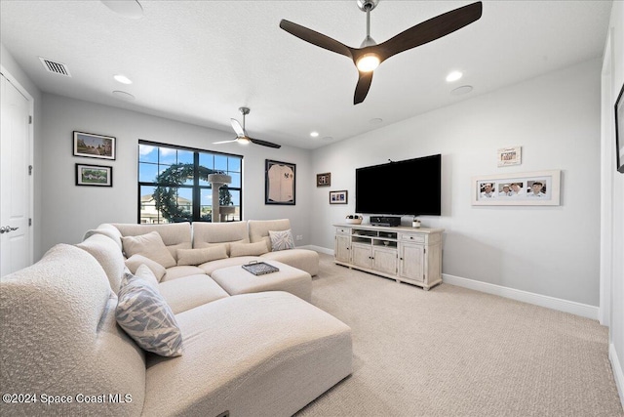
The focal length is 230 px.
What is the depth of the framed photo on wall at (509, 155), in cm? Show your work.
Edges: (497, 156), (521, 156)
Real size ≈ 30.9 cm
Size in pixels = 521 - 497 = 24 px
Distance from the camera = focal length × real size / size in pixels = 230 × 30.9 / 24 = 296.1 cm
